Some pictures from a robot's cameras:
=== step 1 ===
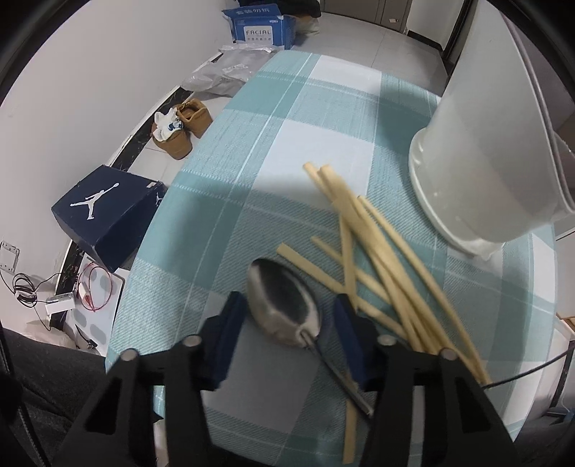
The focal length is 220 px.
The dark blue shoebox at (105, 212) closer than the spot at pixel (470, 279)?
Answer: no
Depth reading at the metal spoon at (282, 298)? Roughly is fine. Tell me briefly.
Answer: It's 107 mm away.
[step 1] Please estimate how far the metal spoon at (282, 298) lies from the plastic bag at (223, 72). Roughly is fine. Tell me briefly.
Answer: 826 mm or so.
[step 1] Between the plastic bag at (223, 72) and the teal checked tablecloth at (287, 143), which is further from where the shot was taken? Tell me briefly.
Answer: It would be the plastic bag.
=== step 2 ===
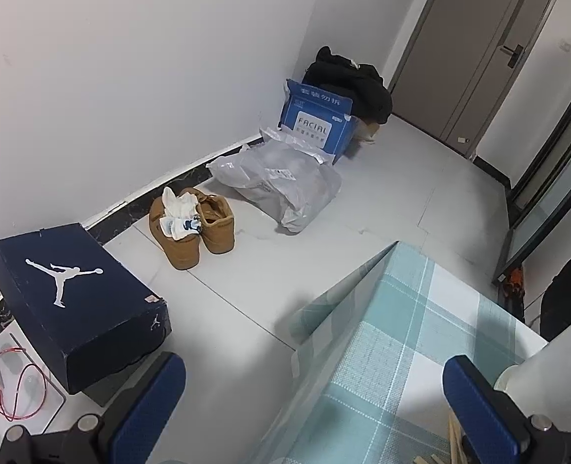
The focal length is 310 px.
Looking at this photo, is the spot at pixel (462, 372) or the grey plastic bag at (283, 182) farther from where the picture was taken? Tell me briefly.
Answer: That's the grey plastic bag at (283, 182).
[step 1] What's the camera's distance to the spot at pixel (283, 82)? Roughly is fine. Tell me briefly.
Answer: Roughly 168 mm from the viewpoint.
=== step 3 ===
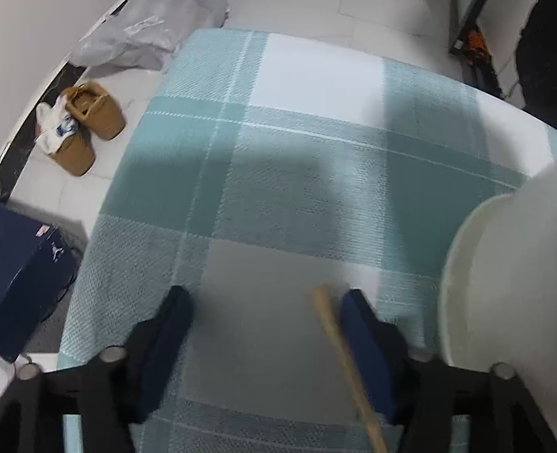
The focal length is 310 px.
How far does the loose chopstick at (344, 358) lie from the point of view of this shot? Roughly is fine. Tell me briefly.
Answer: 113 mm.
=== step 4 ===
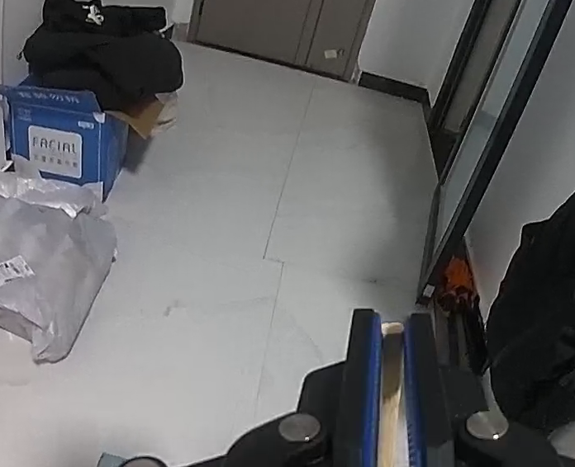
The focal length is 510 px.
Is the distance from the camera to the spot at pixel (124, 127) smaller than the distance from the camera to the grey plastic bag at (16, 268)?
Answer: no
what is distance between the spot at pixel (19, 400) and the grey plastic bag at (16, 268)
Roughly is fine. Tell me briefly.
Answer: I get 234 mm.
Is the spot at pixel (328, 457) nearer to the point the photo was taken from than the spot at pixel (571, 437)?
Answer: yes
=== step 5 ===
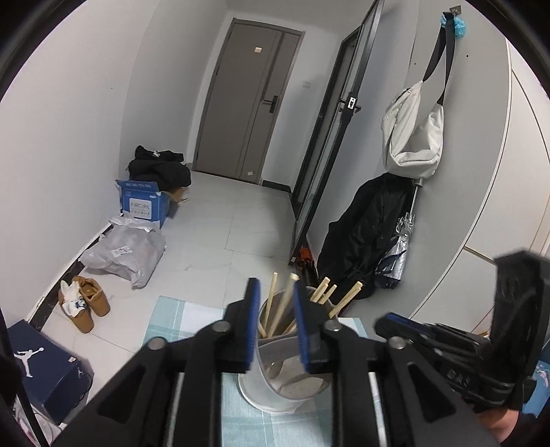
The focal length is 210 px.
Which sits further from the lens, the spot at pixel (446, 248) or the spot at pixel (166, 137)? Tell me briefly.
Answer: I think the spot at pixel (166, 137).
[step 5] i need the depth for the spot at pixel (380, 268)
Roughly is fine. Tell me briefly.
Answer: 541 mm.
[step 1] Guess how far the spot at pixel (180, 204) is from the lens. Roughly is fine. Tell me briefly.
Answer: 134 mm from the camera.
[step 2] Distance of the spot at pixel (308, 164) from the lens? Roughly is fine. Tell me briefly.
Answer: 1020 mm or so.
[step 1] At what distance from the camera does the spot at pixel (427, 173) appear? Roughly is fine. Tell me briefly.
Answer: It's roughly 114 mm from the lens.
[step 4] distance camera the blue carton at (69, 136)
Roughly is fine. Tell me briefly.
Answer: That's 1127 mm.
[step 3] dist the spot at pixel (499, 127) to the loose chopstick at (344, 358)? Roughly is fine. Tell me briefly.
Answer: About 177 mm, straight-line.
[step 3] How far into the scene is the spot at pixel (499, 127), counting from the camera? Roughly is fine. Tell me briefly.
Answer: Close to 160 mm.
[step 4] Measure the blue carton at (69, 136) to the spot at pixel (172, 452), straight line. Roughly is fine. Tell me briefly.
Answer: I get 746 mm.
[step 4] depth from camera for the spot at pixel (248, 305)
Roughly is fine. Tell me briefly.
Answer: About 1109 mm from the camera.
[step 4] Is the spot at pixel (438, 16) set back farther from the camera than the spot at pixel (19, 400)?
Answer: yes
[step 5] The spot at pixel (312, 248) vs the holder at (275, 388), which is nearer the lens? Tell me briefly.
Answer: That would be the holder at (275, 388).
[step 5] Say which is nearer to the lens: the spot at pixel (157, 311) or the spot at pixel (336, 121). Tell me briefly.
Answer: the spot at pixel (157, 311)
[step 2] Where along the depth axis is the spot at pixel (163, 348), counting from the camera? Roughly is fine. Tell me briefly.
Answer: Roughly 586 mm.
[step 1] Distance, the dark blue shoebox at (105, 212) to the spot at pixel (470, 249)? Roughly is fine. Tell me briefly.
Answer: The distance is about 623 mm.
